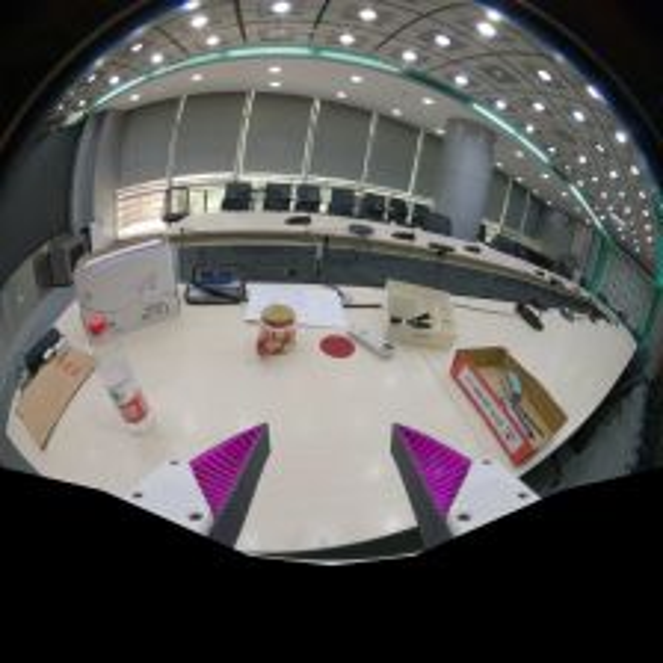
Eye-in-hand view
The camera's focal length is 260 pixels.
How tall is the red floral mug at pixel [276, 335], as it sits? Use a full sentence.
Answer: The red floral mug at pixel [276, 335] rises 9.5 cm from the table.
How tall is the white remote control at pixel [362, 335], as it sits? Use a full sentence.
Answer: In this pose, the height of the white remote control at pixel [362, 335] is 2.6 cm.
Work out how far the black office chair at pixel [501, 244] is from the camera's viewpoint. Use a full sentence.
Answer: From the lens, the black office chair at pixel [501, 244] is about 324.5 cm away.
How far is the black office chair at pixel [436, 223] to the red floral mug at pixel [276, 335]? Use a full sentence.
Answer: In the real scene, the black office chair at pixel [436, 223] and the red floral mug at pixel [276, 335] are separated by 347.2 cm, point to point.
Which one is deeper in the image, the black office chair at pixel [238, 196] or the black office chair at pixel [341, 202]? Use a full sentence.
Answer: Between the black office chair at pixel [238, 196] and the black office chair at pixel [341, 202], the one that lies farther from the camera is the black office chair at pixel [341, 202].
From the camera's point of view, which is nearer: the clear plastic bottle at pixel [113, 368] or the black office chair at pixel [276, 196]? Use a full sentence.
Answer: Looking at the clear plastic bottle at pixel [113, 368] and the black office chair at pixel [276, 196], the camera sits closer to the clear plastic bottle.
